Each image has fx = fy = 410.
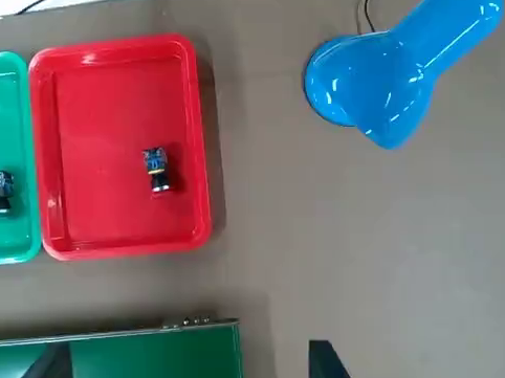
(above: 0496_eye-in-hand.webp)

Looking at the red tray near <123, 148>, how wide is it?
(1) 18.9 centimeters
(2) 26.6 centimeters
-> (2) 26.6 centimeters
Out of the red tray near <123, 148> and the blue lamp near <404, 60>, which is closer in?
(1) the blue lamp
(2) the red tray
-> (1) the blue lamp
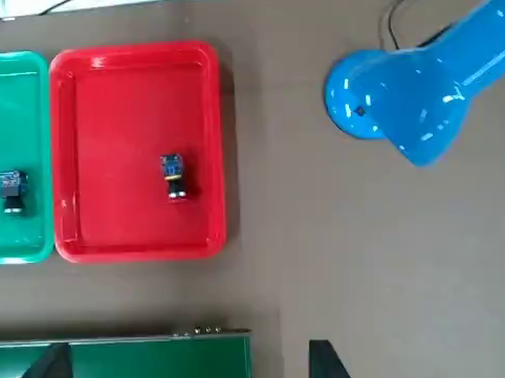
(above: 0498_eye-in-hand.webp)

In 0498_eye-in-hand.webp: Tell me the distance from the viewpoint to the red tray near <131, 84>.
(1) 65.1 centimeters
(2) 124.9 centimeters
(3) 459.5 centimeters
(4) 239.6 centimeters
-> (1) 65.1 centimeters
